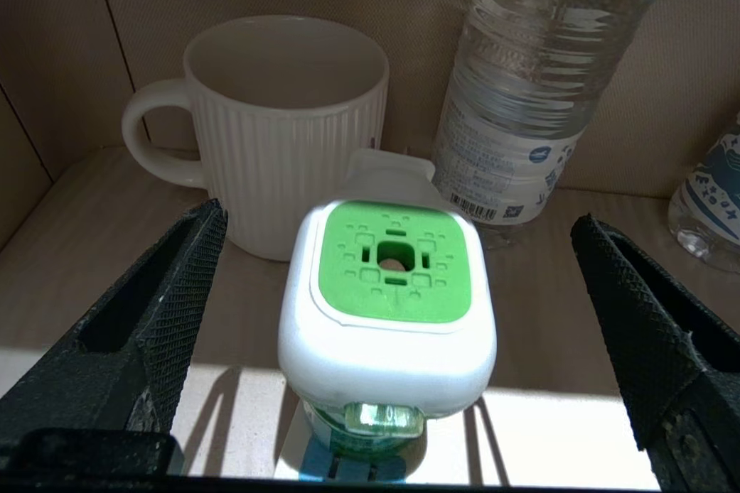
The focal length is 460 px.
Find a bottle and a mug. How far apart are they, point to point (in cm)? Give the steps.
Bottle: pixel (531, 96), depth: about 19.4 cm
Mug: pixel (282, 123), depth: about 19.2 cm
Gap in the image plane: about 10.6 cm
Depth gap = 19.4 - 19.2 = 0.2 cm
Total distance = sqrt(gap in the image plane^2 + depth gap^2) = sqrt(10.6^2 + 0.2^2) = 10.6 cm
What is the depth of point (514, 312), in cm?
24.5
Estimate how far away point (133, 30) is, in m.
0.24
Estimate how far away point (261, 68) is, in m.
0.25
